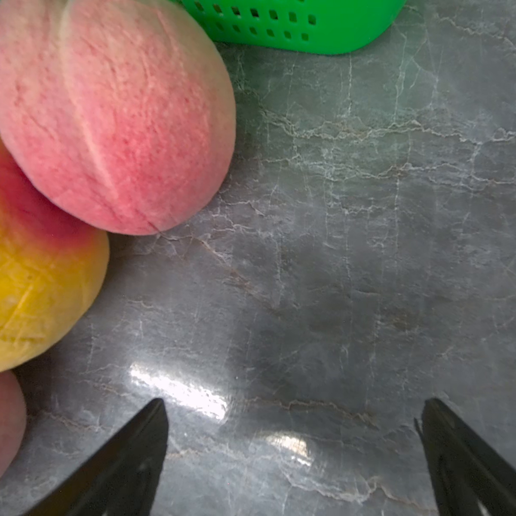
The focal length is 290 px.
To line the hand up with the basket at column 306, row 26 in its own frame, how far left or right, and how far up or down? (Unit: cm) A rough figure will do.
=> right: 1, up: 11
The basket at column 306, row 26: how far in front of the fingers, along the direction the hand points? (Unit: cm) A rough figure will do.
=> 8
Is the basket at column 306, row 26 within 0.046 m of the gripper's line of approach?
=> No
